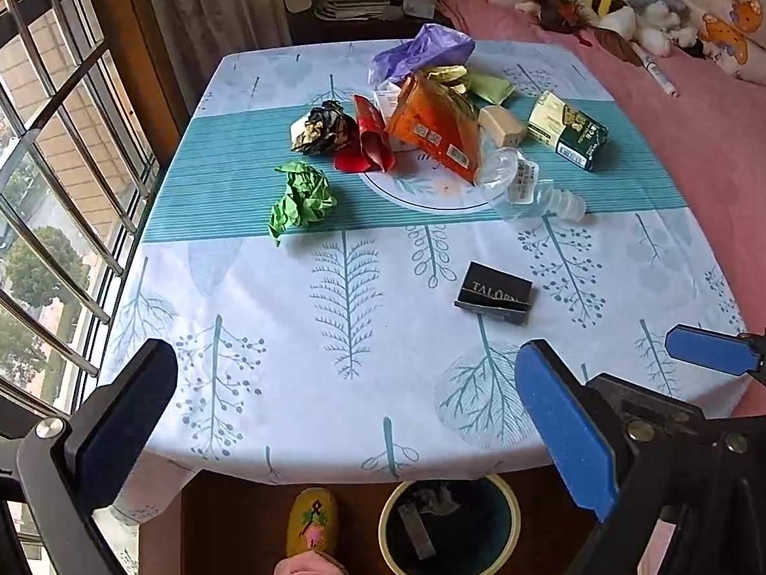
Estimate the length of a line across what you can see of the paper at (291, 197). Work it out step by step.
Real size ≈ 6.0 cm
Opposite edges: (272, 208), (326, 178)
Apparent size = √((326 - 272)² + (208 - 178)²) = 62 px
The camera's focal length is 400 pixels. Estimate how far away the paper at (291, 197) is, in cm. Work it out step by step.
Distance = focal length × real size / apparent size = 400 × 6.0 / 62 = 38.7 cm
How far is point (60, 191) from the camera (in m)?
0.599
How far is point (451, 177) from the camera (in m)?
0.434
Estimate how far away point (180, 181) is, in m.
0.471
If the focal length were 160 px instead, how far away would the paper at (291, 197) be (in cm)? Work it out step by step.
Distance = focal length × real size / apparent size = 160 × 6.0 / 62 = 15.5 cm
